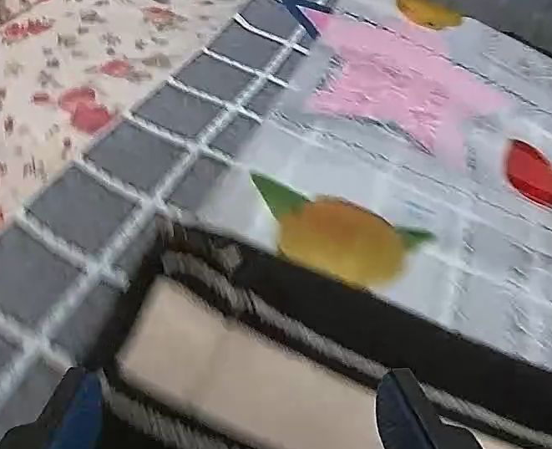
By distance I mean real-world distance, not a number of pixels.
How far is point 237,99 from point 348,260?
4.28 inches

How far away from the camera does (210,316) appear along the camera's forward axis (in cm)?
14.1

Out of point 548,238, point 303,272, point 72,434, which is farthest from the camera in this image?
point 548,238

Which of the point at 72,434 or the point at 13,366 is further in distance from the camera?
the point at 13,366

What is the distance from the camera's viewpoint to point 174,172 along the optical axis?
219mm

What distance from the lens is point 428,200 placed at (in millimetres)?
241

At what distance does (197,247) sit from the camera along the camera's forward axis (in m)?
0.15

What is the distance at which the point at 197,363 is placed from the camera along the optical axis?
5.34 inches

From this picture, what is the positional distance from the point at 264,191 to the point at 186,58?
0.12 meters

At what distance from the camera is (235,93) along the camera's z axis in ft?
0.87

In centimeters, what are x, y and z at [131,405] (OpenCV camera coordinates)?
(-3.8, 4.8, 12.7)

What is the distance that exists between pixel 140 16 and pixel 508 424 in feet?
1.03

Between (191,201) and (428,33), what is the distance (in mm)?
226

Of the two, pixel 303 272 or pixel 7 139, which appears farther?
pixel 7 139

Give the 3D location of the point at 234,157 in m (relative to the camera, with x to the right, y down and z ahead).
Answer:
(-0.019, -0.030, 0.232)

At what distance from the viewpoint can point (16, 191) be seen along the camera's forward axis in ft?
0.65

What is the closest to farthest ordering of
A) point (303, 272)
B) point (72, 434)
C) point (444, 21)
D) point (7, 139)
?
point (72, 434) < point (303, 272) < point (7, 139) < point (444, 21)

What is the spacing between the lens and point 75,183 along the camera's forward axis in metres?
0.20

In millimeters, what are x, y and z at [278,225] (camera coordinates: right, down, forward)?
(1, 0, 210)

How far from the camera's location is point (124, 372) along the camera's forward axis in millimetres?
128

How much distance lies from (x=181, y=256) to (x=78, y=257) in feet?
0.19

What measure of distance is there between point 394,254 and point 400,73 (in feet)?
0.48

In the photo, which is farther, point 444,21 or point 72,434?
point 444,21
